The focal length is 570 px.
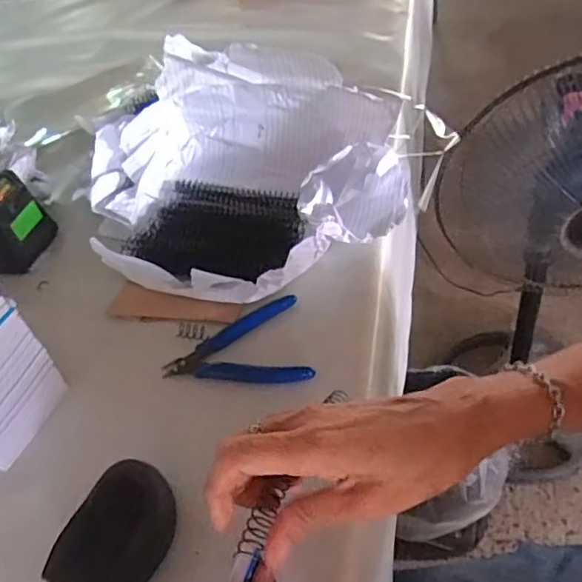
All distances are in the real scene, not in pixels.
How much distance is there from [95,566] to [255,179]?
0.407 meters

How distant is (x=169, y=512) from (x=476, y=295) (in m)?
1.236

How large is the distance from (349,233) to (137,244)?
20.8 centimetres

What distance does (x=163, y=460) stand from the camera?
40.7 cm

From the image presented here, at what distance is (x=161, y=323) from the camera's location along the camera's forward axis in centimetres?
50.3

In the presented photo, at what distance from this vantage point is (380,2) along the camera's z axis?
0.934m

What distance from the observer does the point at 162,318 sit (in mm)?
506

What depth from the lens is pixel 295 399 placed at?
1.410 ft

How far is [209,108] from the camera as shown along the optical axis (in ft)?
1.956

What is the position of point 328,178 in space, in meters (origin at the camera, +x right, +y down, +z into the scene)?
(0.036, -0.109, 0.549)

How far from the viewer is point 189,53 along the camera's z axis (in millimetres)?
561

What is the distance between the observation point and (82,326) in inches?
20.65

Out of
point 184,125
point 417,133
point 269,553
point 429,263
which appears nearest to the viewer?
point 269,553

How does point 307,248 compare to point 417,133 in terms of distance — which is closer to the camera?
point 307,248

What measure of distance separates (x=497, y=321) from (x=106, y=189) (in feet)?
3.686

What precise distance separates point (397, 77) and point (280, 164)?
1.108 ft

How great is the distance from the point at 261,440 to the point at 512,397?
0.137m

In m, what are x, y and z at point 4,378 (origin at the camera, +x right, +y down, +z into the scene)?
(-0.212, 0.065, 0.420)

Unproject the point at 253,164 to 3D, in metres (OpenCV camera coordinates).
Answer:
(-0.041, -0.138, 0.617)

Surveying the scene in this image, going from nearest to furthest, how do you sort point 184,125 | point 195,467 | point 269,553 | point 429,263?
point 269,553
point 195,467
point 184,125
point 429,263

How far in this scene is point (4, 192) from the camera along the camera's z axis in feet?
1.825

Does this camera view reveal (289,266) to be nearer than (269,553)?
No

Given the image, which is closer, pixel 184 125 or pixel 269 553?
pixel 269 553
